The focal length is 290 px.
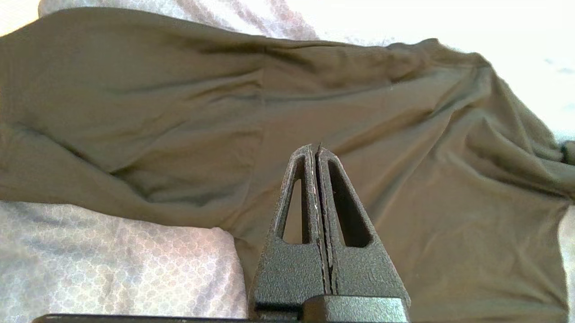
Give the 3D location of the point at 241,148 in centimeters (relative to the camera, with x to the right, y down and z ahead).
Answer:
(-3.9, -1.2, 24.3)

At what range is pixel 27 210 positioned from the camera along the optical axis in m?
0.212

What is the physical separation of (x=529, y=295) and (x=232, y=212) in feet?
1.368

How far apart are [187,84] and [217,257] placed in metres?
0.145

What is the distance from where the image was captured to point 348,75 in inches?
11.56

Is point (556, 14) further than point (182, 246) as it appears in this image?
Yes

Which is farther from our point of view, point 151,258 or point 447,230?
point 447,230

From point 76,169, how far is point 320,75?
218 mm

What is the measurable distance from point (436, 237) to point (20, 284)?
15.07 inches

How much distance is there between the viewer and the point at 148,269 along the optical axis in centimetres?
21.9

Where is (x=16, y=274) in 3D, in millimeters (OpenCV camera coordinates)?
(-191, 78, 202)

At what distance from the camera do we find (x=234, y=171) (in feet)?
0.795

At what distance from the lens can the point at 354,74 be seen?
0.296 meters

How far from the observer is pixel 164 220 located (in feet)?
0.692

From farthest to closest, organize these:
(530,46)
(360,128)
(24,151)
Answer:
1. (530,46)
2. (360,128)
3. (24,151)

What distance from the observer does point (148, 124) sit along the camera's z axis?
0.223 m

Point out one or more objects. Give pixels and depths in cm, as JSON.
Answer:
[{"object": "garment", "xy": [224, 112], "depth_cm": 24.1}]

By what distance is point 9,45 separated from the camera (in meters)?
0.223
